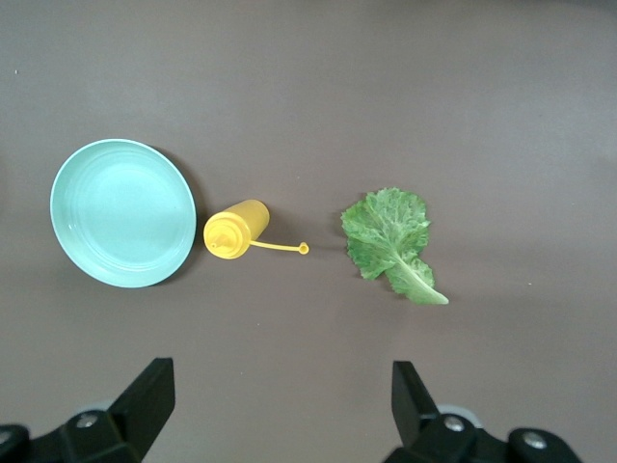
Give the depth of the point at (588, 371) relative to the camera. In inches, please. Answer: 20.7
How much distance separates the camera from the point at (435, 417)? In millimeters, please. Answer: 111
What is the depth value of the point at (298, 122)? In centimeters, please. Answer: 48.1
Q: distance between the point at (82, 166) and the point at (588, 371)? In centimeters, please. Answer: 75.6
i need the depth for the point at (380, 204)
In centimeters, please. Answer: 48.5
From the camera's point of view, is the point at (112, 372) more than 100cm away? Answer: No
